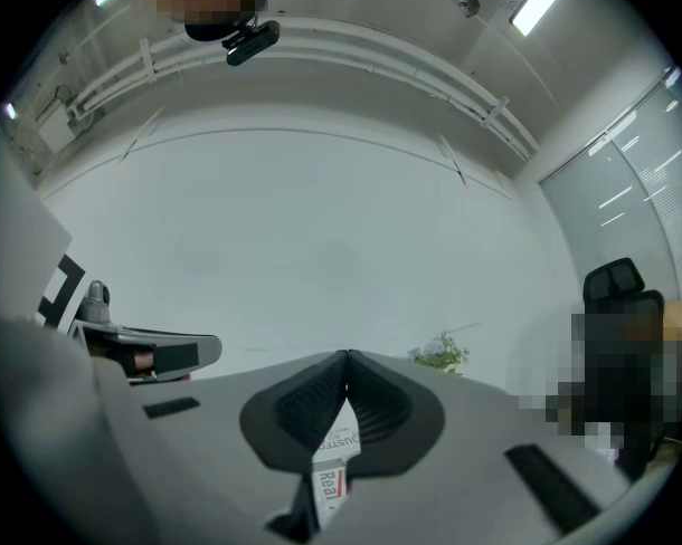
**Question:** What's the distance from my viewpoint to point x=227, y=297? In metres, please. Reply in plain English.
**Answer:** Point x=227, y=297 sits 0.501m from the camera.

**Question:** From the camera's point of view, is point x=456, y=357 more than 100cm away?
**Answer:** No

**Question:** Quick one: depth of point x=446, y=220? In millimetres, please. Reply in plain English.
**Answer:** In this image, the depth of point x=446, y=220 is roughly 834mm.

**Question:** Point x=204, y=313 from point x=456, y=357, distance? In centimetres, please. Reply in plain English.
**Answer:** The distance of point x=204, y=313 from point x=456, y=357 is about 84.9cm.

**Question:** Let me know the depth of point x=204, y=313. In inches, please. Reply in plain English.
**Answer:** The distance between the lens and point x=204, y=313 is 18.4in.

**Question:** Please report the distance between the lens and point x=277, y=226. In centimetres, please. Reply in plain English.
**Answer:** The z-distance from the camera to point x=277, y=226 is 61.3cm.

